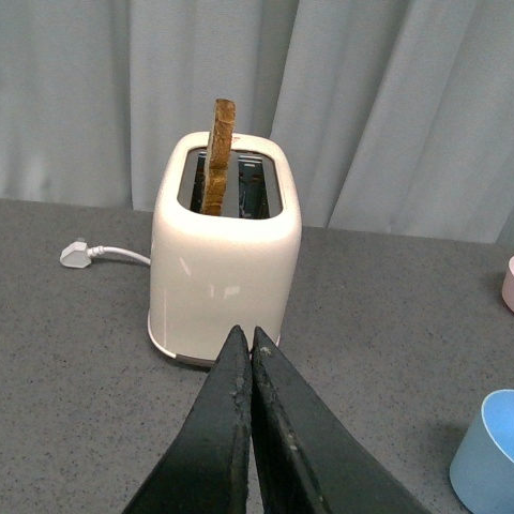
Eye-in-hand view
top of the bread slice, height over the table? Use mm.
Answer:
234
